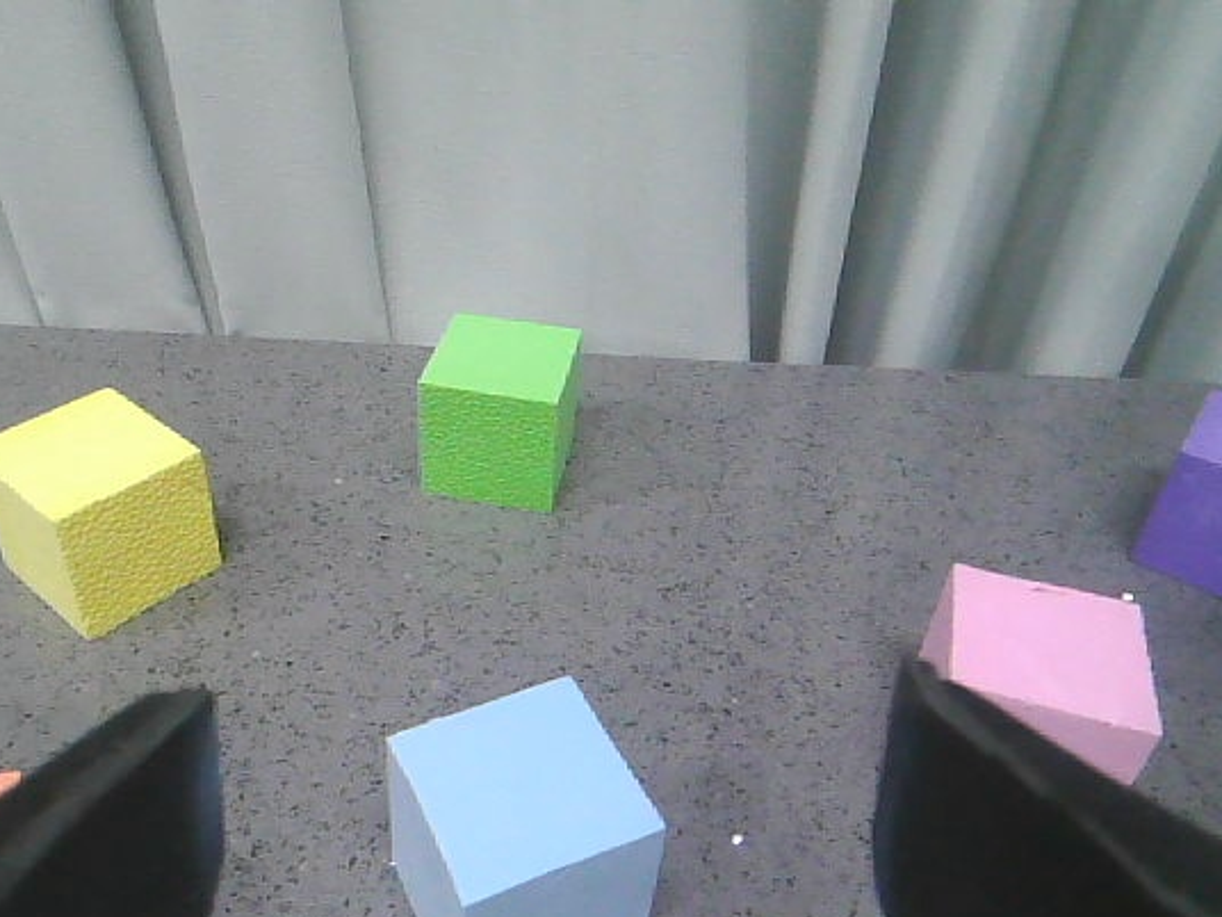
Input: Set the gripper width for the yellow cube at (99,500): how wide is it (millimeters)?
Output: about 88 millimeters
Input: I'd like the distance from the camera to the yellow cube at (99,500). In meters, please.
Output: about 0.397 meters
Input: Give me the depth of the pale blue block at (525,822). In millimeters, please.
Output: about 301 millimeters
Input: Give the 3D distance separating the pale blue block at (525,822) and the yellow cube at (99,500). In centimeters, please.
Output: about 20.0 centimeters
